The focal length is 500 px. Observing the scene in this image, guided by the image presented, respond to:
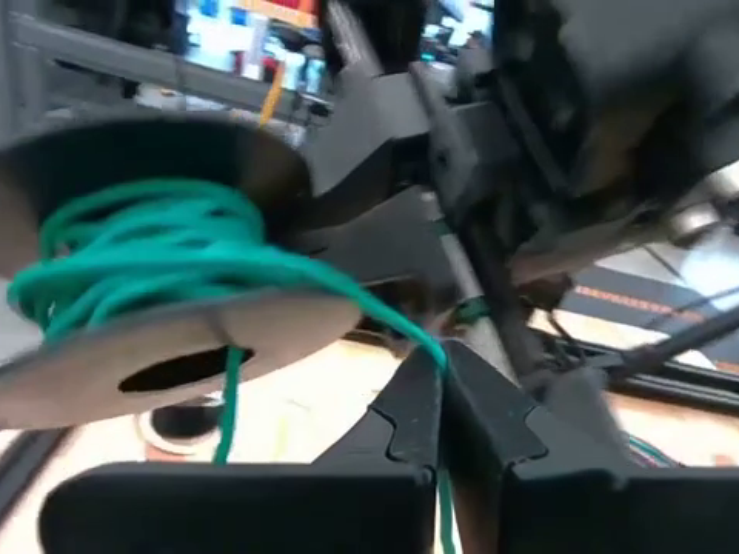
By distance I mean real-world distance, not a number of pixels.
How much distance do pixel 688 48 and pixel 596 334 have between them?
65.1 cm

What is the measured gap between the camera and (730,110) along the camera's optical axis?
0.082 meters

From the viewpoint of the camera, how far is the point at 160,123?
0.278 ft

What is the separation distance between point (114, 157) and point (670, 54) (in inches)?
3.79

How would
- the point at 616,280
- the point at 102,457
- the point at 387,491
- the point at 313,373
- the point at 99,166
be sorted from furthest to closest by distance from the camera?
the point at 616,280 > the point at 313,373 > the point at 102,457 > the point at 99,166 > the point at 387,491

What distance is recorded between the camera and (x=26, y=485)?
309mm

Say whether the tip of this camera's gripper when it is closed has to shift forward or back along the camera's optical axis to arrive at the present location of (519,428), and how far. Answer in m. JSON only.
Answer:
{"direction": "back", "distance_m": 0.043}

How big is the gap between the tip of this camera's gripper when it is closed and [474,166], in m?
0.049

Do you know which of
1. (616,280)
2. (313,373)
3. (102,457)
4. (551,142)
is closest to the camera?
(551,142)

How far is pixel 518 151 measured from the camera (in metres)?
0.124

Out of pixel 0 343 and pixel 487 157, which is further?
pixel 0 343

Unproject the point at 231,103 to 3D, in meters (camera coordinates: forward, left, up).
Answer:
(1.878, 0.512, 0.645)

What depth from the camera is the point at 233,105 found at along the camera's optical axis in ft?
6.155

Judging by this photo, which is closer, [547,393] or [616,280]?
[547,393]

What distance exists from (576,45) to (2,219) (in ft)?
0.357

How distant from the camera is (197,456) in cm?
35.8

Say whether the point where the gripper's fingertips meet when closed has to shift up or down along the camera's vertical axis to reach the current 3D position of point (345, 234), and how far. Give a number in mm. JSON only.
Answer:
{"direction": "up", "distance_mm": 31}

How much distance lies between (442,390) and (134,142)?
6.7cm

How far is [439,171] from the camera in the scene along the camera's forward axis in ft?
0.428

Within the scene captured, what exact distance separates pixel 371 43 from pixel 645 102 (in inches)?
3.77

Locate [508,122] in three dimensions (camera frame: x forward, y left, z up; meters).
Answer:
(0.127, -0.036, 0.040)

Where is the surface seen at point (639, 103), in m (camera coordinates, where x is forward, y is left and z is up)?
(0.088, -0.049, 0.031)

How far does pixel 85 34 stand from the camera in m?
1.913

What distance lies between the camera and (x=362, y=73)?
13.3cm

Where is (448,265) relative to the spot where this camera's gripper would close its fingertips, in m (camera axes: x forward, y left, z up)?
(0.004, -0.004, 0.023)

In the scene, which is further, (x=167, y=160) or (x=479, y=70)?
(x=479, y=70)

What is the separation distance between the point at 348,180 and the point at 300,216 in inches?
0.62
